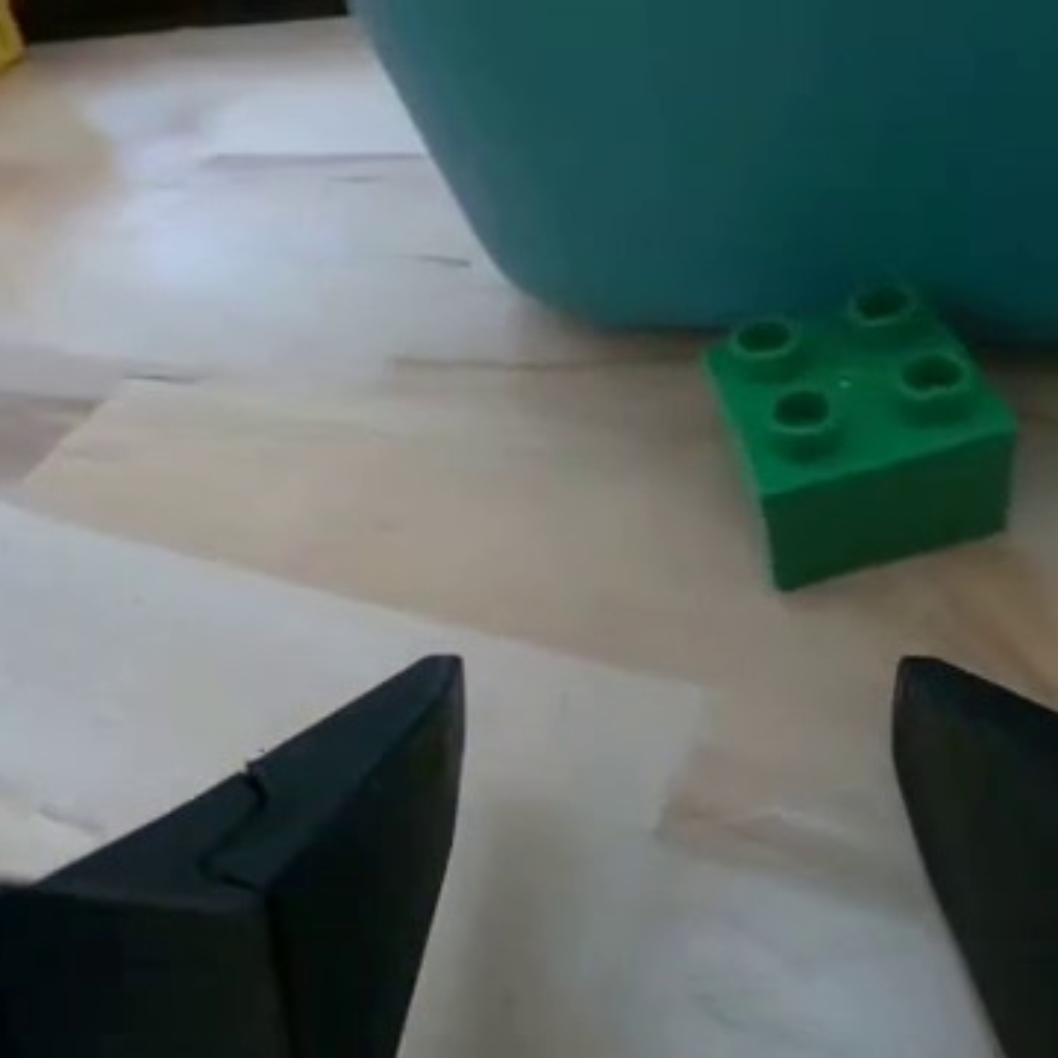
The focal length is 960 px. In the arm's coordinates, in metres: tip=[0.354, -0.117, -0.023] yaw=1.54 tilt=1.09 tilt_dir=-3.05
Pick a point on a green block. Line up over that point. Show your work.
Green block: at (865, 412)
Going straight down, the gripper lands at: (700, 742)
Error right in the image: about 0.027 m
Error up in the image: about 0.037 m
Image right, in the arm's axes = (cos(yaw), sin(yaw)) = (cos(1.54), sin(1.54)) = (0.031, 1.000)
Image up, in the arm's axes = (-sin(yaw), cos(yaw)) = (-1.000, 0.031)
Move = error right * image right + error up * image up = 0.027 * (0.031, 1.000) + 0.037 * (-1.000, 0.031) = (-0.036, 0.028) m
Goal = tip + move = (0.354, -0.117) + (-0.036, 0.028) = (0.318, -0.089) m
Distance to move = sqrt((-0.036)^2 + 0.028^2) = 0.046 m
Lined up to begin with (within 0.02 m)? 0.046 >= 0.02, so no
